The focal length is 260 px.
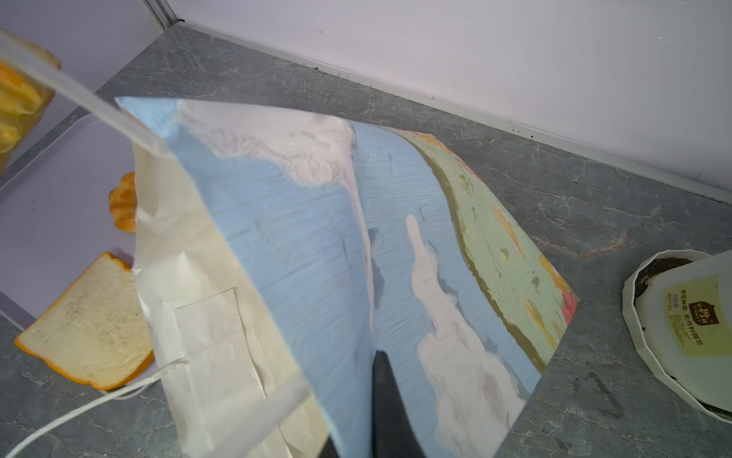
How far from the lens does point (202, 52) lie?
508mm

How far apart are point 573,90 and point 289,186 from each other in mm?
439

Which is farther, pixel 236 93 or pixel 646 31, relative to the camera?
pixel 236 93

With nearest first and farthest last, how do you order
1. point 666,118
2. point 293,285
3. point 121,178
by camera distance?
1. point 293,285
2. point 666,118
3. point 121,178

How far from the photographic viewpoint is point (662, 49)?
0.941ft

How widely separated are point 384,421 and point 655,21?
1.448ft

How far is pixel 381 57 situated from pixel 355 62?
0.175 ft

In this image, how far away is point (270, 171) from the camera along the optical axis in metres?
0.081

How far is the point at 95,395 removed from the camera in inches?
11.12

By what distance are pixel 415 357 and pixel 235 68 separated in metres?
0.568

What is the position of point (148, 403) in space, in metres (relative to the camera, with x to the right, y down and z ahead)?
(-0.240, 0.186, 0.278)

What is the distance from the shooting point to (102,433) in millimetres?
269

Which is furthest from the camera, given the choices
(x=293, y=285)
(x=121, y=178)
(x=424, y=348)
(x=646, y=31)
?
(x=121, y=178)

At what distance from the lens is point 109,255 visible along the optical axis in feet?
1.070

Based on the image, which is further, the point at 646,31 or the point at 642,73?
the point at 642,73

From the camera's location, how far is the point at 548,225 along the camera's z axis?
343 millimetres

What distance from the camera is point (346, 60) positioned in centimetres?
46.7

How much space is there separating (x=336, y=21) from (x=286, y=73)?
4.84 inches

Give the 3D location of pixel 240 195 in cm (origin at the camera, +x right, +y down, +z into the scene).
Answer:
(-3.6, -0.7, 7.2)

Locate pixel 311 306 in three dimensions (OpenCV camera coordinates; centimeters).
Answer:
(-1.7, 2.3, 7.2)

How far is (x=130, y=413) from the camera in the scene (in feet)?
0.901

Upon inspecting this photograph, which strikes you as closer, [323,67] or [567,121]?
[567,121]

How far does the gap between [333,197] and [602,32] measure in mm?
402
